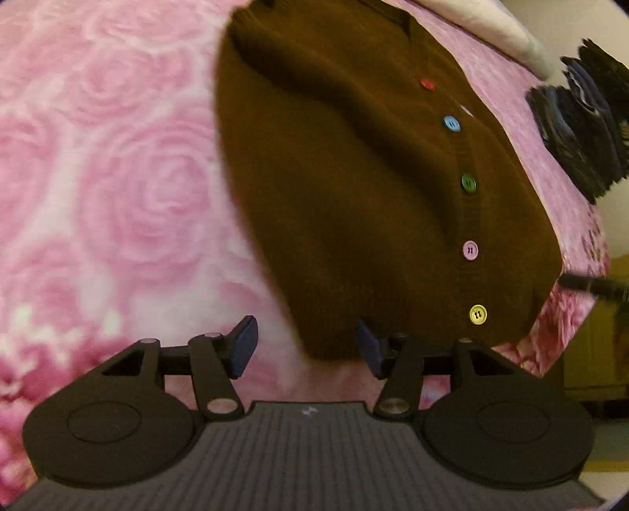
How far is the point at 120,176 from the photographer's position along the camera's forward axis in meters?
0.16

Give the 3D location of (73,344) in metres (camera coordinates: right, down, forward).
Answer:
(-0.139, 0.054, 0.125)

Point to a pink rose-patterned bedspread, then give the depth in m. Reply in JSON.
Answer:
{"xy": [118, 177], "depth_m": 0.162}

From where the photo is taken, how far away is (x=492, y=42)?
53.4cm

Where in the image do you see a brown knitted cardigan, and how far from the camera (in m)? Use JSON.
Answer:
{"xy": [354, 177], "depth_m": 0.203}

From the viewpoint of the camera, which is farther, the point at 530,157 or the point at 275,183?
the point at 530,157

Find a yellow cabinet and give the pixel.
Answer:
(598, 346)

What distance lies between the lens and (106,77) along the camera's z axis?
172 mm

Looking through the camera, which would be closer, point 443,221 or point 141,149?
point 141,149

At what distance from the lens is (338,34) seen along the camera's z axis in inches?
9.94

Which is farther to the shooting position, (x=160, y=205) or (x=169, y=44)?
(x=169, y=44)

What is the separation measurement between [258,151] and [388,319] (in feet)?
0.47

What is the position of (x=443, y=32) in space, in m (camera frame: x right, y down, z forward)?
(0.295, -0.488, 0.463)

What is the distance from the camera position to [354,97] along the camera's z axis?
8.18 inches

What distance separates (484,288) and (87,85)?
372 mm

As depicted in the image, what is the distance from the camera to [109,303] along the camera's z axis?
141 millimetres

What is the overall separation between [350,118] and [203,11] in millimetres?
226

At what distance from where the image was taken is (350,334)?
18.1 cm

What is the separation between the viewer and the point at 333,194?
192 millimetres

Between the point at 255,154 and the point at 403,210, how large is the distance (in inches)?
4.48
